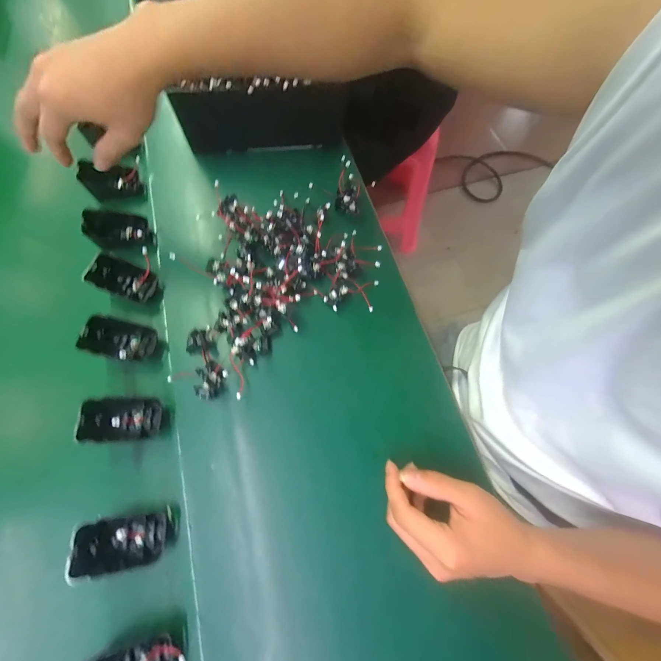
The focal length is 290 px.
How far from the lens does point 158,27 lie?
231 mm

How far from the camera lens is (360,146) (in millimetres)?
901

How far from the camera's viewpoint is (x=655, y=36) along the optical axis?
14.3 centimetres

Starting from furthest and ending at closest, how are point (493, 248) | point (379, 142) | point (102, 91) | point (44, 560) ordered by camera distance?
point (493, 248) > point (379, 142) > point (44, 560) > point (102, 91)

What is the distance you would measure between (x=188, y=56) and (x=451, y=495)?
432 mm

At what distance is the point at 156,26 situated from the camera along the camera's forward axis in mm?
230

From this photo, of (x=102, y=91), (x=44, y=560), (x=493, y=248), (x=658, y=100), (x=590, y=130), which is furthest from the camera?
(x=493, y=248)

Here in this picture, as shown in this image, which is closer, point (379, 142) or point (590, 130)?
point (590, 130)

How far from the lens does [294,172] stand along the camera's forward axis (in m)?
0.471

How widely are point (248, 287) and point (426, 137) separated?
767 millimetres

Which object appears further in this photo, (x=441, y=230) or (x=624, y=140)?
(x=441, y=230)

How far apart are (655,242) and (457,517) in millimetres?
236

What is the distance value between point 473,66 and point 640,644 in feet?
1.782

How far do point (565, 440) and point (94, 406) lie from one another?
1.525ft

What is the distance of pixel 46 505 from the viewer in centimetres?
60.9

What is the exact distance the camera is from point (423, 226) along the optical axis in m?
1.292

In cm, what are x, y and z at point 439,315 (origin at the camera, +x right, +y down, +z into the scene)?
(43.4, -6.0, 117.7)

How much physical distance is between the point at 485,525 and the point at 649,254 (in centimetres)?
22.4

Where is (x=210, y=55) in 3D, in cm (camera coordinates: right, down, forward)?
(-10.3, -23.7, 25.4)

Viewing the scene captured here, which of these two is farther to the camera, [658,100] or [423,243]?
[423,243]

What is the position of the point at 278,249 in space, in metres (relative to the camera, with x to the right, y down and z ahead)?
(-0.067, -0.103, 0.375)

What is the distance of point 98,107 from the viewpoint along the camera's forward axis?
247mm

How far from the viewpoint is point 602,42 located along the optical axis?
0.648 feet
